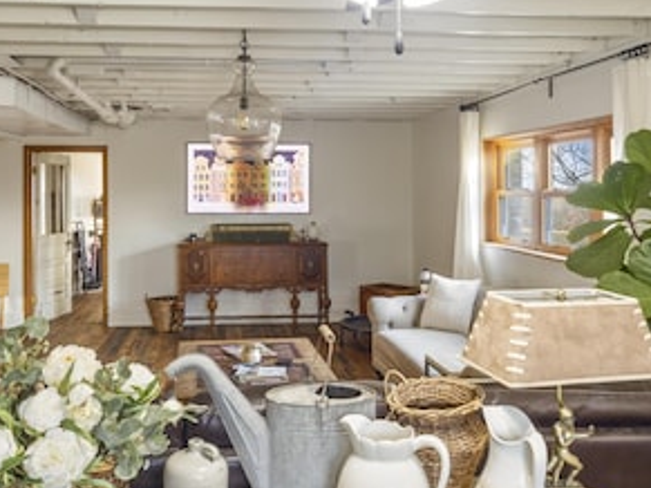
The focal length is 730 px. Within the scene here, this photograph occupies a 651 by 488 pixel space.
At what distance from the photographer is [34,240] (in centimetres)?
727

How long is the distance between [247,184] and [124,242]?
138 cm

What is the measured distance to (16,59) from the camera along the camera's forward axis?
4108 millimetres

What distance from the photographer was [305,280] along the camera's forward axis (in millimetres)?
7118

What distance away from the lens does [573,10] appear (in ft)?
10.3

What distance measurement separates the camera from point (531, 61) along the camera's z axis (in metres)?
4.35

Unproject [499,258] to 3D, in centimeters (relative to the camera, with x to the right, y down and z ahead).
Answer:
(132, 9, 566)

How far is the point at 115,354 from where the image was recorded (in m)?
6.37

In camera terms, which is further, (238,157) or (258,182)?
(258,182)

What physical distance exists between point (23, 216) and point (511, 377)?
6765 mm

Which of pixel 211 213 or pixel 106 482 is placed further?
pixel 211 213

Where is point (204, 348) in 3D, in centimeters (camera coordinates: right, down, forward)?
(-81, 67, 490)

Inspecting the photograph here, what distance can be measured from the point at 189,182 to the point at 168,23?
4.28 m

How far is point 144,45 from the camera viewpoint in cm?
379

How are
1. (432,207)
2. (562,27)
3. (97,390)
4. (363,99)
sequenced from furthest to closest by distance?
(432,207) > (363,99) > (562,27) > (97,390)

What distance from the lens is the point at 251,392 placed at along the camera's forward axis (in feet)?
10.7

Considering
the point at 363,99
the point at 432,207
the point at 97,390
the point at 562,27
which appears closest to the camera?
the point at 97,390

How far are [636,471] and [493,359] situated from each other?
53.5 inches

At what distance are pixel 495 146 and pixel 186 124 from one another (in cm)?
315

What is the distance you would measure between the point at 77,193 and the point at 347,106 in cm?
564

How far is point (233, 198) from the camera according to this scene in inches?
294

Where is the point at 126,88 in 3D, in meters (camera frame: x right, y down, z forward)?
(-1.47, -1.15, 5.18)
